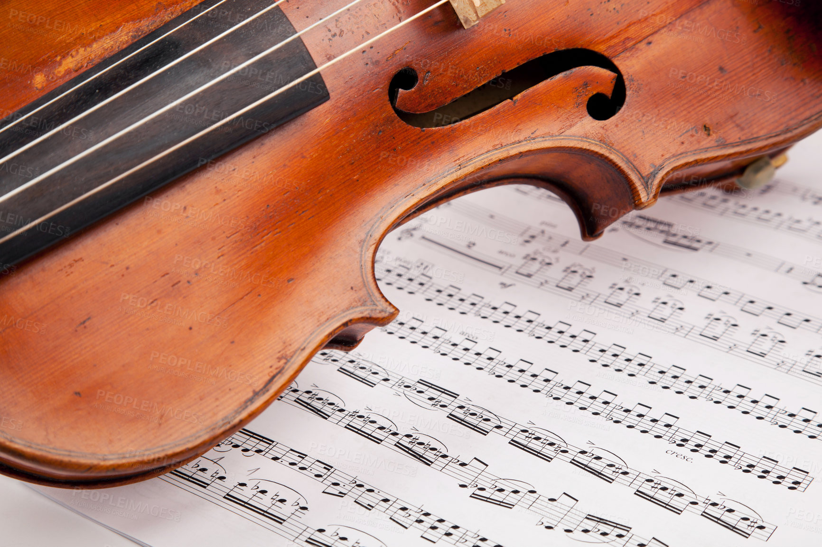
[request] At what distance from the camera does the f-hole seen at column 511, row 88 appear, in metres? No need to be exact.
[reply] 0.30
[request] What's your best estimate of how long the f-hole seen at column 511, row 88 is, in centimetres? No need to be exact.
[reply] 7
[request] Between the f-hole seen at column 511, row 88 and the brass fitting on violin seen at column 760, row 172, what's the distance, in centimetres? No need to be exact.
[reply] 10
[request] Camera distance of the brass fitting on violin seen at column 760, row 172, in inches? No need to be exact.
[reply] 14
